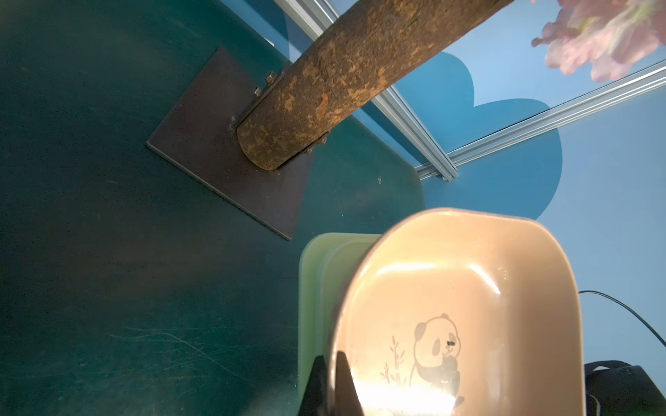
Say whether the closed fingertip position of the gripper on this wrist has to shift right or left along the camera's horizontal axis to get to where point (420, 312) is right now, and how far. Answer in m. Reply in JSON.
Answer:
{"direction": "right", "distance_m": 0.056}

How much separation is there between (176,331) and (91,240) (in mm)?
72

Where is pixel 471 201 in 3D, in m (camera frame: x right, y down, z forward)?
(0.387, -0.060, 0.630)

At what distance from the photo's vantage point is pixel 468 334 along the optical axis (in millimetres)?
154

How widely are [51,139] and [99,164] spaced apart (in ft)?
0.072

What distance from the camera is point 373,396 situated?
12.7cm

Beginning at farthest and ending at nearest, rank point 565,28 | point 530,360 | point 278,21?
1. point 278,21
2. point 530,360
3. point 565,28

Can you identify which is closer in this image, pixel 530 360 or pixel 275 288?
pixel 530 360

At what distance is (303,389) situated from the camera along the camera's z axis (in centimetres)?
10.5

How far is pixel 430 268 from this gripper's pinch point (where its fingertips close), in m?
0.085

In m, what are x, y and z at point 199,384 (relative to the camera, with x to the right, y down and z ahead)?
(-0.089, 0.103, 0.162)

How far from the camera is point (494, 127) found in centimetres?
56.1

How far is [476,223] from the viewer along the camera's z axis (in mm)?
123

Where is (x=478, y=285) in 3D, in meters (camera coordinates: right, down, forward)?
(0.100, 0.037, 0.155)

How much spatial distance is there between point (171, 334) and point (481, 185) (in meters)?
0.712

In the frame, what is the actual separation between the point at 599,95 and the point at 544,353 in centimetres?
61.3

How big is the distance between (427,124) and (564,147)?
0.314 meters

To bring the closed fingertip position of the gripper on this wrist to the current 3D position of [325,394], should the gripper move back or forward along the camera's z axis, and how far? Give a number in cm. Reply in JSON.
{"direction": "back", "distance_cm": 2.4}

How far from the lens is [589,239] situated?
489 millimetres

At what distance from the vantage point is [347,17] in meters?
0.141

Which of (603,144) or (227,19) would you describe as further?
(603,144)

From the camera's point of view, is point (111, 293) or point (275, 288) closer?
point (111, 293)

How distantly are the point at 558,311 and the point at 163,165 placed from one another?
0.276 meters

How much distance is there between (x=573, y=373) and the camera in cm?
13.0

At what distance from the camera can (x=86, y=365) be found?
12.4cm

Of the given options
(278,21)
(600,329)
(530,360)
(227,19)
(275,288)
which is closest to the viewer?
(530,360)

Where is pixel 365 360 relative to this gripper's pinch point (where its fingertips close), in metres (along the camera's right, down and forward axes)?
(0.020, 0.018, 0.031)
